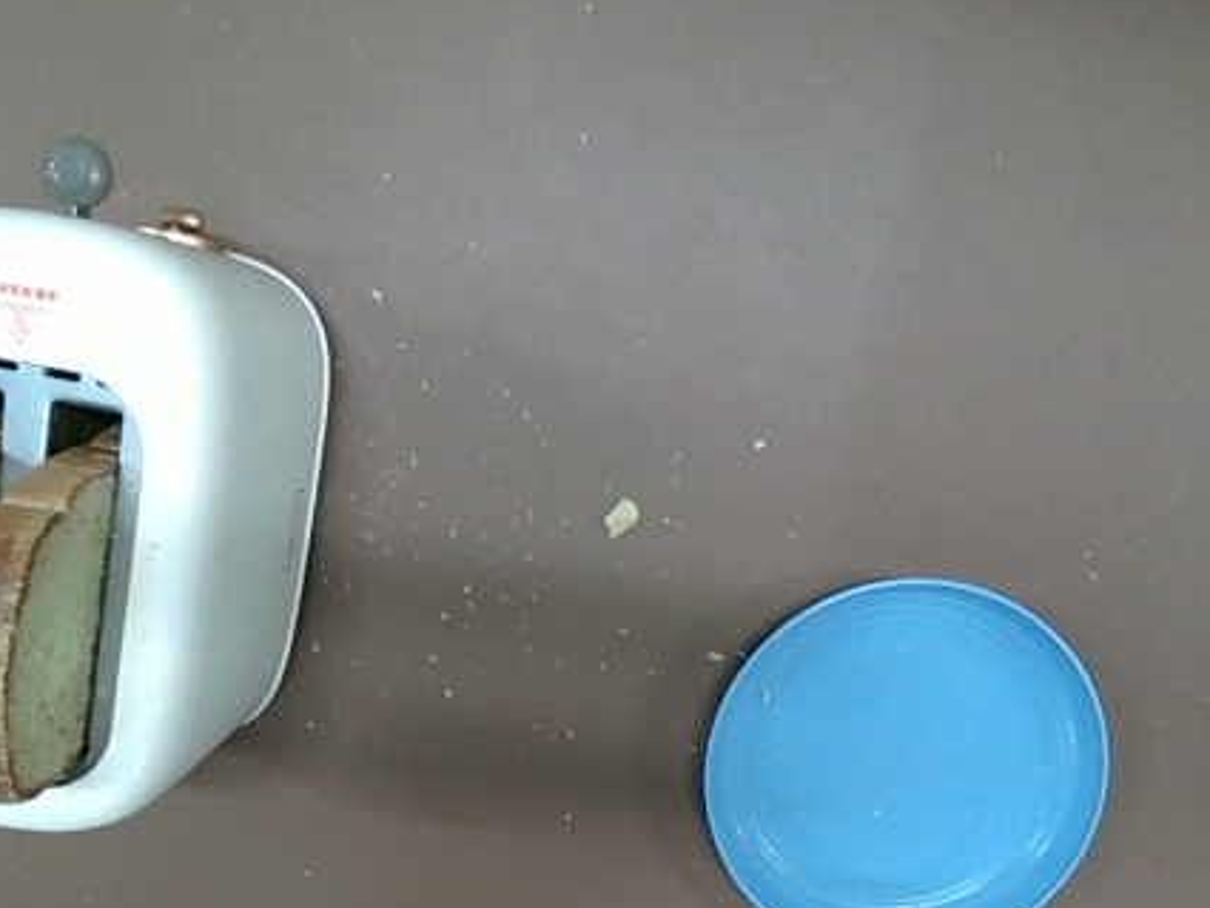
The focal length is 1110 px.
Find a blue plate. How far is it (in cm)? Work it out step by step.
Location: (909, 744)
Edges: (707, 769), (1106, 769)
Apparent size = 1106 − 707 = 399 px
True size ≈ 19.5 cm
Distance from the camera = focal length × true size ÷ apparent size = 1110 × 19.5 ÷ 399 = 54.2 cm
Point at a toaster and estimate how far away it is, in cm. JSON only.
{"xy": [75, 325], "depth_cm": 36.6}
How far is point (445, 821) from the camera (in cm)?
56.6
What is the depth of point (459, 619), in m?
0.547
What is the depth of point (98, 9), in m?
0.497
